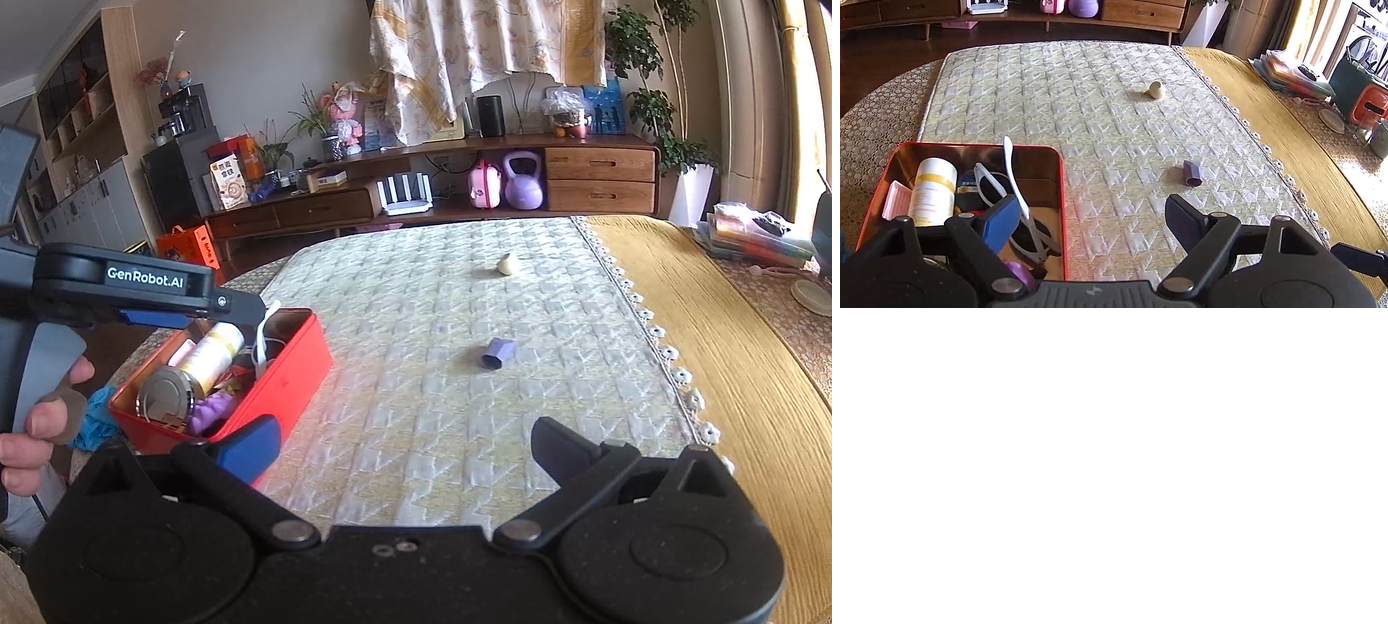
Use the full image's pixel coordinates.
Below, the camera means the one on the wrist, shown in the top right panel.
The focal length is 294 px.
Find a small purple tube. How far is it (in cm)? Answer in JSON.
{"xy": [1192, 174], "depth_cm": 35.2}
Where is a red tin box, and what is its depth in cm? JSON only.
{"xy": [1037, 167], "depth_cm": 31.2}
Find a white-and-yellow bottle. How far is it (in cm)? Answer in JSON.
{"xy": [934, 193], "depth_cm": 24.5}
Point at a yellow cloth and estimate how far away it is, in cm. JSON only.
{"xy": [1272, 143], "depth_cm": 44.7}
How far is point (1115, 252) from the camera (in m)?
0.28
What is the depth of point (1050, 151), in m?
0.29
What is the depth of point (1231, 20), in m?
1.76
